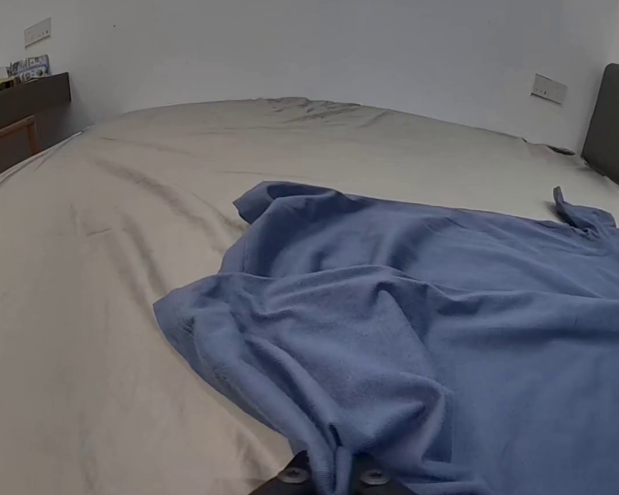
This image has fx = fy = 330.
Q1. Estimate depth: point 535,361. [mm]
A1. 167 millimeters

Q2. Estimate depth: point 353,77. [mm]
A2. 1134 millimeters

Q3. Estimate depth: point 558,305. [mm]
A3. 200 millimeters

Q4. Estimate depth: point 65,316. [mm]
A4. 200 millimeters

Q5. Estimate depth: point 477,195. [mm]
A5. 443 millimeters

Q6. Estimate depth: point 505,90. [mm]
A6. 1090 millimeters

